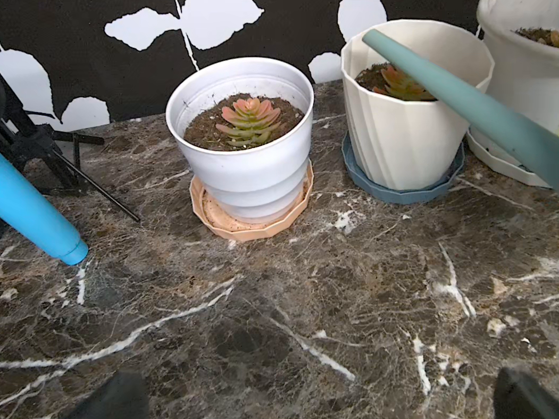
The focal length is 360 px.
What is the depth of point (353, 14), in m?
0.51
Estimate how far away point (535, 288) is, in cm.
31.2
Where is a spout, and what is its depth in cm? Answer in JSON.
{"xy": [524, 139], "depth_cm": 20.3}
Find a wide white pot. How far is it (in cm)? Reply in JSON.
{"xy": [250, 178], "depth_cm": 30.1}
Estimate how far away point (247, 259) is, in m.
0.35
